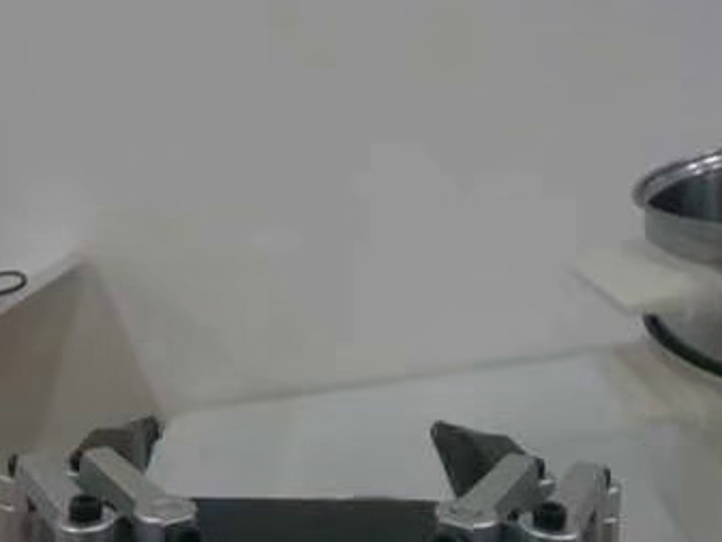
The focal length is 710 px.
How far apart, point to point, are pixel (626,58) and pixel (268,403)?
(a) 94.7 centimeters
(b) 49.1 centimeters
(b)
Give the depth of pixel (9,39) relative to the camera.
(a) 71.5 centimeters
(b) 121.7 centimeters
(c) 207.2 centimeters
(a)
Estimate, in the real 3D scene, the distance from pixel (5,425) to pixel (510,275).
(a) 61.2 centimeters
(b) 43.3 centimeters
(a)
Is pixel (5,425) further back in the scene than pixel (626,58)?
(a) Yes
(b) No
(a)
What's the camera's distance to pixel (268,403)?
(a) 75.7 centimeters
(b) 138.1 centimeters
(a)
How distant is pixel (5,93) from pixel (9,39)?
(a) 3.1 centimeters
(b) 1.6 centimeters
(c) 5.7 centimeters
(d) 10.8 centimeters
(c)
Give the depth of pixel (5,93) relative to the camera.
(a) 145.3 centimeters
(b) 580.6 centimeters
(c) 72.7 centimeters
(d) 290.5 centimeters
(c)
